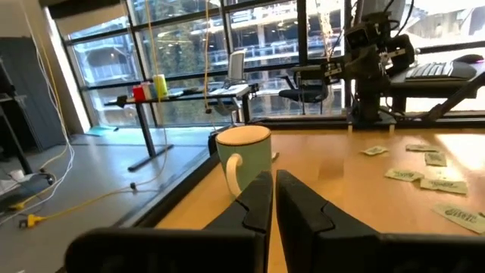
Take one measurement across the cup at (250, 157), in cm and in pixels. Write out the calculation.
Real size ≈ 8.4 cm
Opposite edges: (222, 165), (270, 153)
Apparent size = √((270 - 222)² + (165 - 153)²) = 49 px
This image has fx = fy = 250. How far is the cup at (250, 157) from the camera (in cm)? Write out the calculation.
Depth = focal length · real size / apparent size = 250 · 8.4 / 49 = 42.9 cm
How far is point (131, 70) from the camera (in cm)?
399.8
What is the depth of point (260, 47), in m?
3.332
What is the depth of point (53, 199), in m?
2.372
